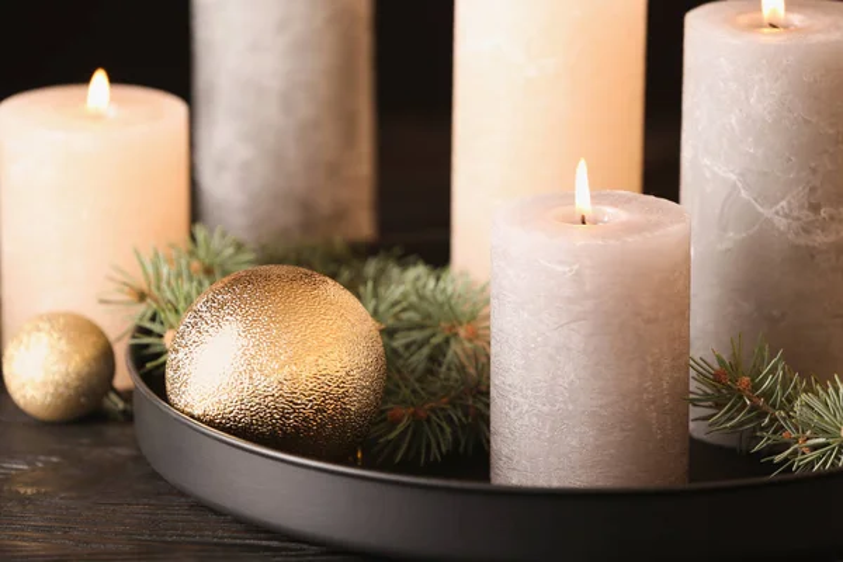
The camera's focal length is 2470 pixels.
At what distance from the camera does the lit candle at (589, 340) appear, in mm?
It's 851 mm away.
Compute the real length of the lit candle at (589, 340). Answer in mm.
About 111 mm, I think.
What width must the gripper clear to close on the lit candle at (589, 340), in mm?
Just about 67 mm.
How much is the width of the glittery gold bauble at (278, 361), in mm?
76 mm, roughly.
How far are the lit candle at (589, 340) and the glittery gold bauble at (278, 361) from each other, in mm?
About 112 mm, straight-line.
